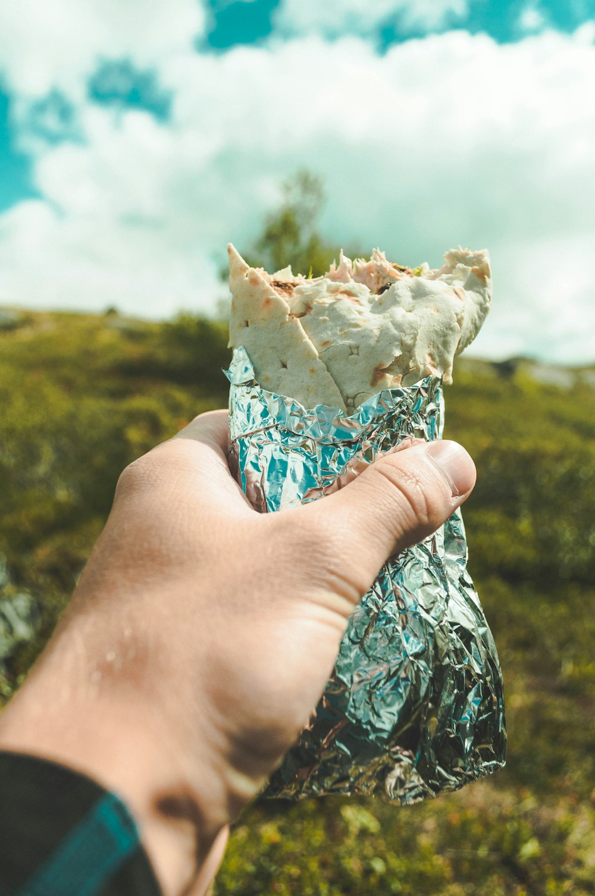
Next: overall length of the flatbread wrap near (312,447).
~177 millimeters
